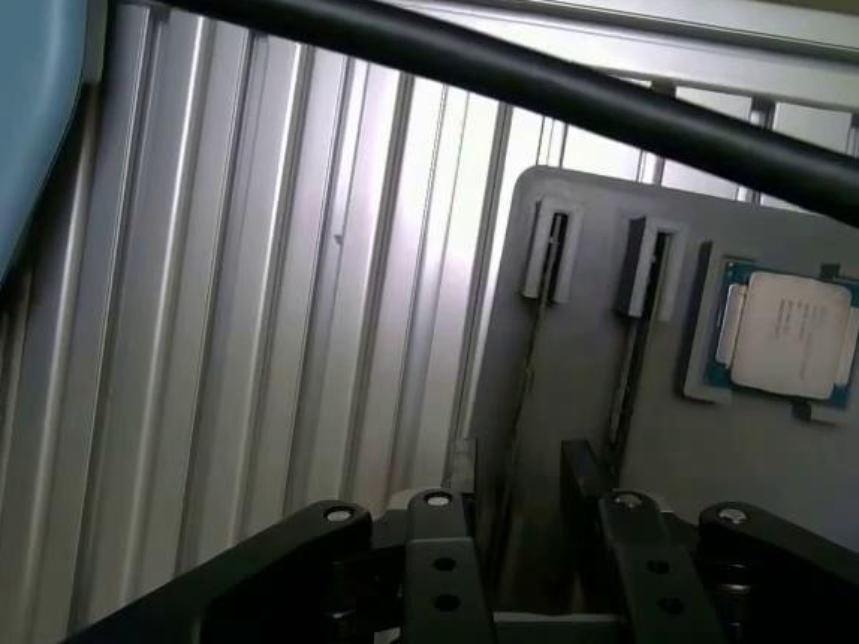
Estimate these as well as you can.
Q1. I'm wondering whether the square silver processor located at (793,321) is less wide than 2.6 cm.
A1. no

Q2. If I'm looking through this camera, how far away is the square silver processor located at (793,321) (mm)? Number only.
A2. 210

